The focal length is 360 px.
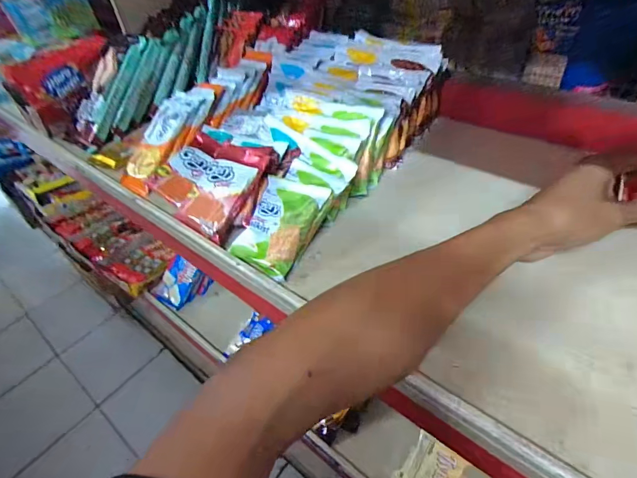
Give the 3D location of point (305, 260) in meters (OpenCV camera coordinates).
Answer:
(-0.013, 0.021, 0.355)

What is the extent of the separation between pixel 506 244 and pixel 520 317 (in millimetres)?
61

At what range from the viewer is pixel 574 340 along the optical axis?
27.5 cm

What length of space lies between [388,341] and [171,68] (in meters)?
0.564

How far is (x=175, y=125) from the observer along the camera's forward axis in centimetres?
46.0

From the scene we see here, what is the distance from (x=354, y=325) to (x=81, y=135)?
544mm

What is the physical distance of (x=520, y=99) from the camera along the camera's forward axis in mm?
485

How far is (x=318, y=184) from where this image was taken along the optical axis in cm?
37.0

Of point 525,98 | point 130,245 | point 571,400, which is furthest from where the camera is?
point 130,245

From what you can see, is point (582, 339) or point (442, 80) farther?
point (442, 80)

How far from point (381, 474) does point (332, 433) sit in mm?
92

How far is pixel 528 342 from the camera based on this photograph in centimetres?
27.7

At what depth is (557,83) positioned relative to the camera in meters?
0.467

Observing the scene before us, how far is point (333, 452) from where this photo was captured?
1.904 feet

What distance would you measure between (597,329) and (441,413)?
0.467ft

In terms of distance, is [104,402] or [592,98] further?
[104,402]

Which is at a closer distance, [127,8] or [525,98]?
[525,98]

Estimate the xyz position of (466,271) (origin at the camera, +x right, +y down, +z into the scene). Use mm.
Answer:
(112, 25, 272)

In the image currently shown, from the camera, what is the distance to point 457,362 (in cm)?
26.9

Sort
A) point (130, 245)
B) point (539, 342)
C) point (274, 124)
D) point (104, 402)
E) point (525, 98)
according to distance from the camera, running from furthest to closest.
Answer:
1. point (104, 402)
2. point (130, 245)
3. point (525, 98)
4. point (274, 124)
5. point (539, 342)

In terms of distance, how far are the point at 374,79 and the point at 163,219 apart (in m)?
0.316

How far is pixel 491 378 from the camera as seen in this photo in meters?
0.261

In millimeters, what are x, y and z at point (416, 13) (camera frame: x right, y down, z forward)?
(145, -332, 530)
